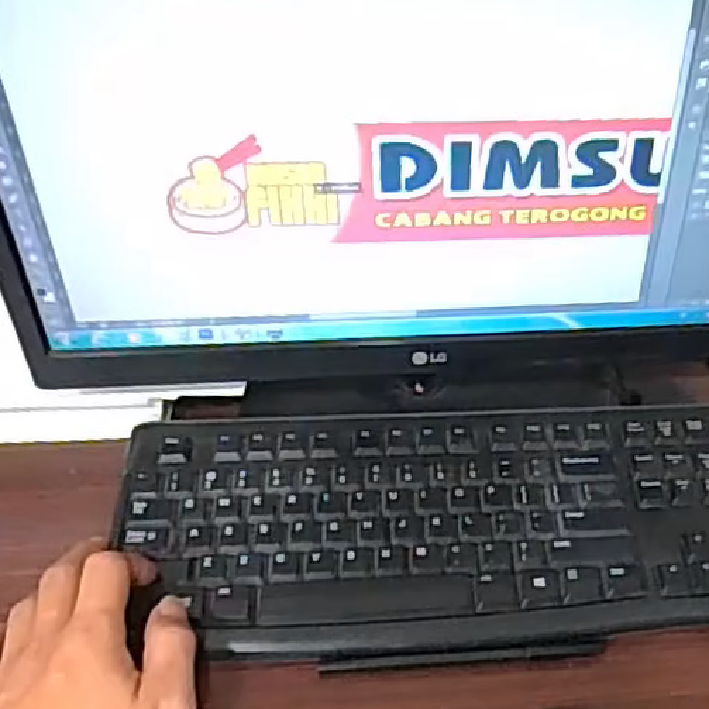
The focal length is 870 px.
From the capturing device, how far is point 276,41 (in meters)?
0.64

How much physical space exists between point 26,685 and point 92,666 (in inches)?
1.21

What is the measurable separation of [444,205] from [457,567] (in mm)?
192

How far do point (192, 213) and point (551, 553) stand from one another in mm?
258

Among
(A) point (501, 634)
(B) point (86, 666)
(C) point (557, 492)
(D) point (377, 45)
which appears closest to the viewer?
(B) point (86, 666)

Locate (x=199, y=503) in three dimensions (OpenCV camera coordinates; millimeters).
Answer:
(-86, 85, 500)

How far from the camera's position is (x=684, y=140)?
0.43 m

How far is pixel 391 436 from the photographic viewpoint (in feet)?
1.73

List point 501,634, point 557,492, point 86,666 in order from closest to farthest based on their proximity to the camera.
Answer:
point 86,666 < point 501,634 < point 557,492

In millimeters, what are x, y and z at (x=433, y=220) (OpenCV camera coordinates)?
(42, -68, 454)

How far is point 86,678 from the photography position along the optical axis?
1.256 ft

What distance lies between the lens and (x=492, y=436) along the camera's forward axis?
0.52 metres

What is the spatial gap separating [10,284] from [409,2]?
345 millimetres

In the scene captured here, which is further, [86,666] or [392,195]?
[392,195]

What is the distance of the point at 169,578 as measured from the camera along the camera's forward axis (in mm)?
468

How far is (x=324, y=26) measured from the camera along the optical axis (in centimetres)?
64.3

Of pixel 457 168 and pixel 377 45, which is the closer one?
pixel 457 168

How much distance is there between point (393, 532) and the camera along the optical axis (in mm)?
479

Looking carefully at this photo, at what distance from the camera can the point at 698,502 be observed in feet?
1.58

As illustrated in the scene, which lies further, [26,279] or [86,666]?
[26,279]

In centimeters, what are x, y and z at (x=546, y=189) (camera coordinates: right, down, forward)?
(9.8, -8.4, 44.2)

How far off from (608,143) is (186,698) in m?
0.33

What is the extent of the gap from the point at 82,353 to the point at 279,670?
8.00 inches
